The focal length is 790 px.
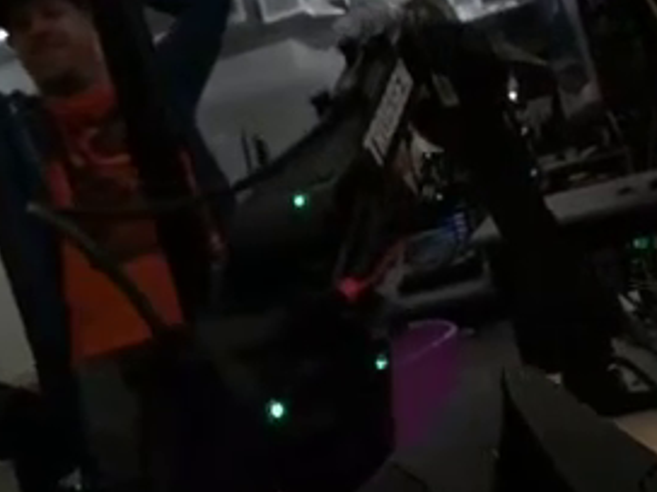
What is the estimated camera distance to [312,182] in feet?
1.294

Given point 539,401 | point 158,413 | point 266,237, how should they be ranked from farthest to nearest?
point 266,237
point 158,413
point 539,401

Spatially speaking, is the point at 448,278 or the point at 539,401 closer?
the point at 539,401

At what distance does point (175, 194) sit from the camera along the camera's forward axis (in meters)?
0.809

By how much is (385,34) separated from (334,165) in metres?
0.141

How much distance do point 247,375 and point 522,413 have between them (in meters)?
0.244

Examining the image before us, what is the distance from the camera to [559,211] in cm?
131.6

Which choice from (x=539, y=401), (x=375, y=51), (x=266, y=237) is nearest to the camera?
(x=539, y=401)

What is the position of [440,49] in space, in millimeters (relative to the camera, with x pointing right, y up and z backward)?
(77, 133, -530)

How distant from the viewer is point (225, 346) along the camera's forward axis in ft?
1.091

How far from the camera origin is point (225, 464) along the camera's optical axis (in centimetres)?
29.9

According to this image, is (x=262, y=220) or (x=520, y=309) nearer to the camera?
(x=262, y=220)

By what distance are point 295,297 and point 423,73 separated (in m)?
0.230

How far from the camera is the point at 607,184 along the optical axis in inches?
58.28

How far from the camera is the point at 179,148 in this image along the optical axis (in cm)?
82.0

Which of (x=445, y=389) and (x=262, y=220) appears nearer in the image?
(x=262, y=220)

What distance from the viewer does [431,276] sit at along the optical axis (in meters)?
1.457

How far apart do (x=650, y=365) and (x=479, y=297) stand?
1.674ft

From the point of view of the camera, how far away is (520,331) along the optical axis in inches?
28.71

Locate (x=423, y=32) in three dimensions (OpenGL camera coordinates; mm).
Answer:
(64, 142, -523)

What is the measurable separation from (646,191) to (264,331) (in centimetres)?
109.1

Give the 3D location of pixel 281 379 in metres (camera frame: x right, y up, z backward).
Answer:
(-0.019, -0.056, -0.332)

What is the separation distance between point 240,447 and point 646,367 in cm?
57.7
